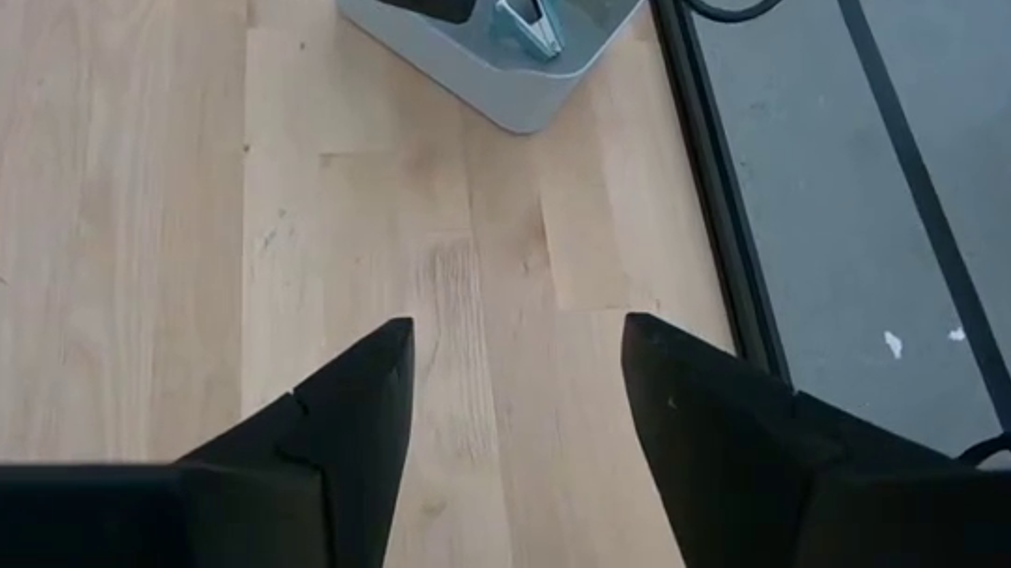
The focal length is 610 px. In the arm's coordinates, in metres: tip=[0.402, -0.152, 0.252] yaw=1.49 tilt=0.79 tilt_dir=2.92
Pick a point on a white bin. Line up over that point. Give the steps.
White bin: pixel (516, 88)
Going straight down, the gripper lands at: (415, 452)
Offset right in the picture ≈ 0.050 m
Offset up in the picture ≈ 0.202 m
Picture right, in the arm's axes = (cos(yaw), sin(yaw)) = (cos(1.49), sin(1.49)) = (0.081, 0.997)
Picture up, in the arm's axes = (-sin(yaw), cos(yaw)) = (-0.997, 0.081)
Move = offset right × picture right + offset up × picture up = 0.050 × (0.081, 0.997) + 0.202 × (-0.997, 0.081) = (-0.197, 0.066) m
New position = tip + move = (0.402, -0.152) + (-0.197, 0.066) = (0.205, -0.086) m
Distance to move = √((-0.197)² + 0.066²) = 0.208 m
Lined up before the move (within 0.02 m)? 0.208 ≥ 0.02, so no
